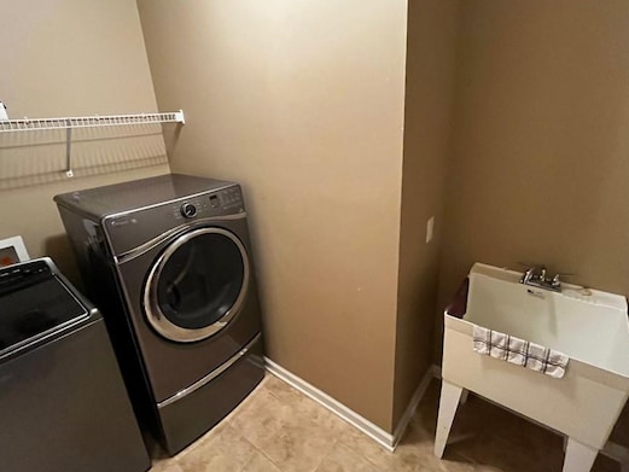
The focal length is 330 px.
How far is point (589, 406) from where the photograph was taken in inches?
39.7

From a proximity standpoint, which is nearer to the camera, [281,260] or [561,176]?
[561,176]

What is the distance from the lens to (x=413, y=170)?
3.64 feet

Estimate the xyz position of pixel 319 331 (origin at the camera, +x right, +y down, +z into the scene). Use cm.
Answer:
(2, 44, 156)

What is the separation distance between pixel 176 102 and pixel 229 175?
0.52 m

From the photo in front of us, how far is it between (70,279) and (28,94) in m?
0.90

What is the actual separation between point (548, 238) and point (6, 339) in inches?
74.3

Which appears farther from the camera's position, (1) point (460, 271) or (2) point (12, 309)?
(1) point (460, 271)

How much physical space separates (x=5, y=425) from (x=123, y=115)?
1.33 meters

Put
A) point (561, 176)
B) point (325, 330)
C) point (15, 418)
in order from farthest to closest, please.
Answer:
point (325, 330) > point (561, 176) > point (15, 418)

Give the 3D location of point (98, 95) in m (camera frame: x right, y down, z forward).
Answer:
(-1.08, -0.70, 1.61)

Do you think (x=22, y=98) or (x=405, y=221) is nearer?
(x=405, y=221)

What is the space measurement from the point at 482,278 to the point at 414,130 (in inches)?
29.5

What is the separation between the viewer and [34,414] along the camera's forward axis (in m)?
1.02

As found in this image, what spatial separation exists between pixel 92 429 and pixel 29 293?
1.77ft

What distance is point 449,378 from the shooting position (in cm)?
128

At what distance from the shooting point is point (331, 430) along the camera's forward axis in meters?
1.61

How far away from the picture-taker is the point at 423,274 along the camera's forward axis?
1.43 metres

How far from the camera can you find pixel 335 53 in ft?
3.45

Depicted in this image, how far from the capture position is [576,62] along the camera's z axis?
1.08m

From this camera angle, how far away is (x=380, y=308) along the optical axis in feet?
4.21

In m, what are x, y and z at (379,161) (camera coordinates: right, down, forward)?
(0.21, -0.24, 1.07)

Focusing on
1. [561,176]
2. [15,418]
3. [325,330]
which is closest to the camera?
[15,418]
